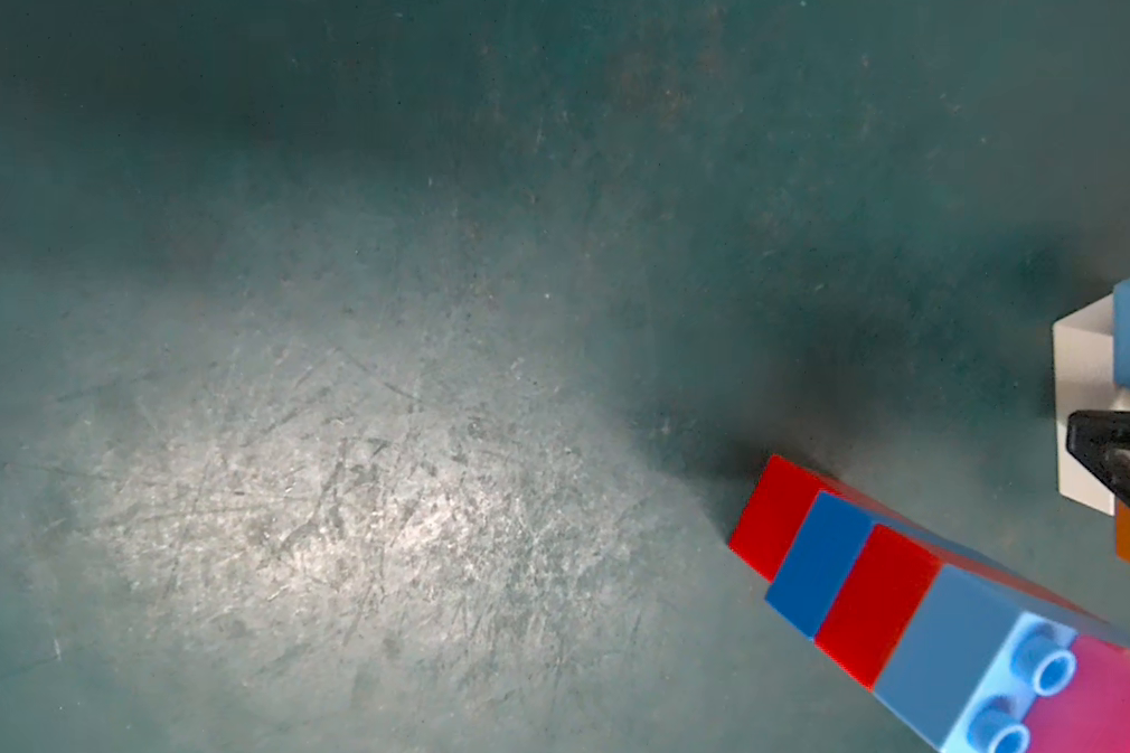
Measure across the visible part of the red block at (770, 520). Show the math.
True size ≈ 3.0 cm
Edges: (748, 563), (799, 468)
Apparent size = √((799 − 748)² + (563 − 468)²) = 108 px
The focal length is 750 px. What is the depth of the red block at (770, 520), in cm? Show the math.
Distance from the camera = focal length × true size / apparent size = 750 × 3.0 / 108 = 20.8 cm
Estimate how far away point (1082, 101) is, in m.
0.216
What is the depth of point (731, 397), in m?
0.218
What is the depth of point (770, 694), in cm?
25.7
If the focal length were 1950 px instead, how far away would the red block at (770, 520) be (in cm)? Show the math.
Distance from the camera = focal length × true size / apparent size = 1950 × 3.0 / 108 = 54.2 cm
